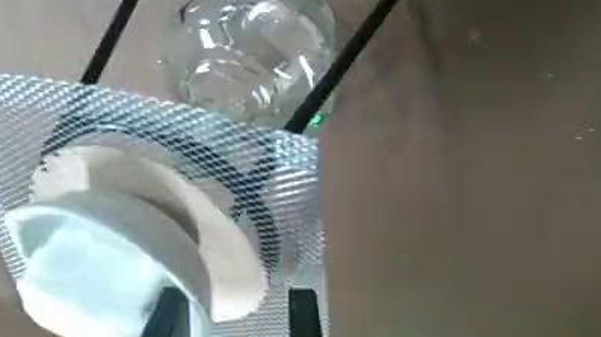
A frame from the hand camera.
Prompt: Checking: how far is the crucible @ 91,268 from my camera right now? Answer in a sentence.
Response: The depth is 15.1 centimeters.

Prompt: am i left of the crucible @ 91,268
Response: no

Prompt: From the gripper's perspective, how far above or below its aim is the crucible @ 91,268? Tell me briefly.
Response: Target offset 1.5 centimeters up.

